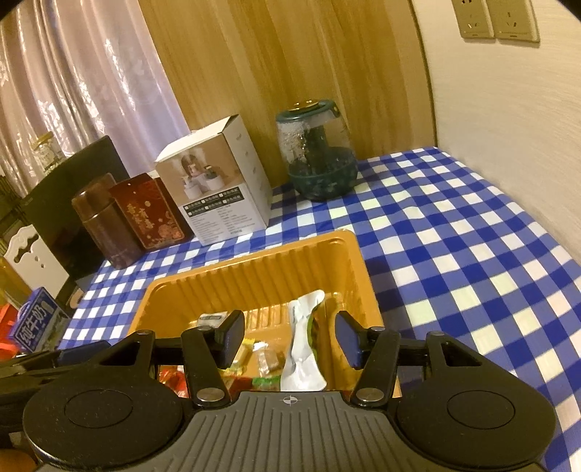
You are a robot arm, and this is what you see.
Tell me the distance between the camera and the spot at pixel (162, 290). Answer in a sentence.
=> That's 0.333 m.
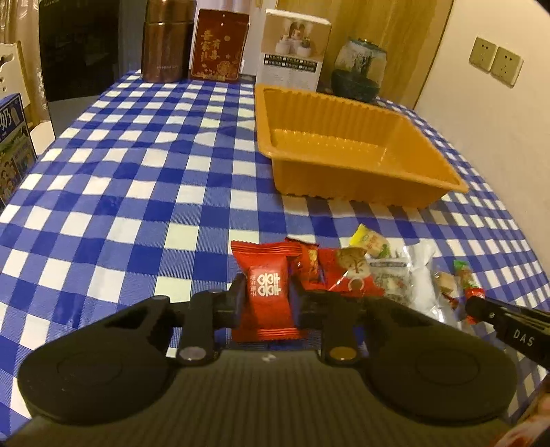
Tell me the distance between the camera and the spot at pixel (302, 209). Answer in a sentence.
=> That's 0.275 m.
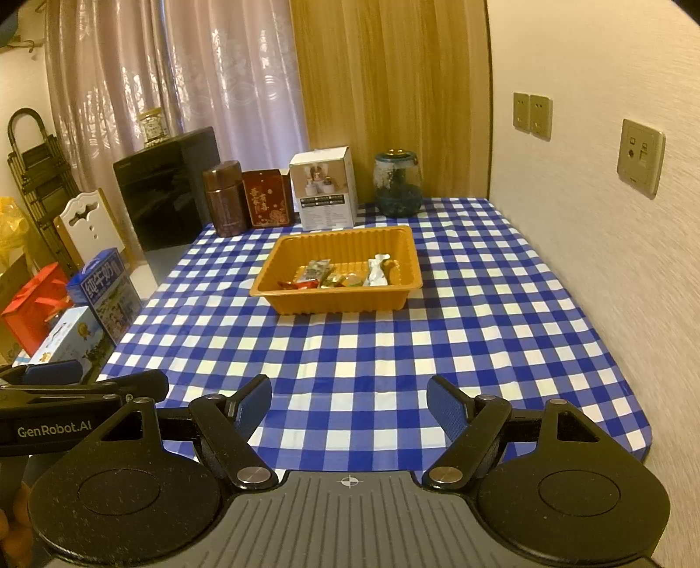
Tell me the distance between the camera and the spot at pixel (136, 381). Answer in a sentence.
=> That's 0.144 m.
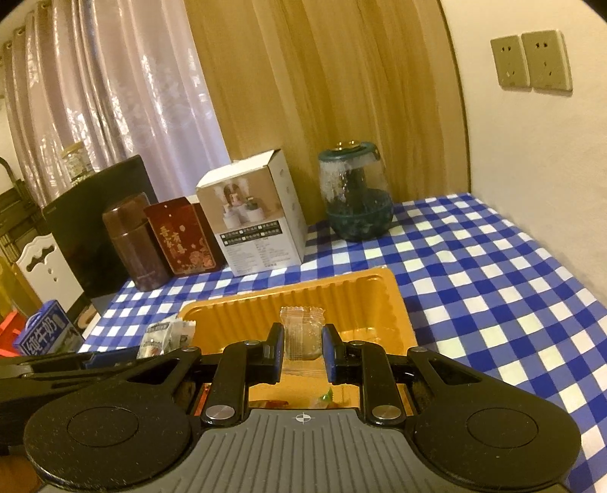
Tell me the distance between the camera and the spot at pixel (327, 102). Answer in a sentence.
=> That's 0.487 m.
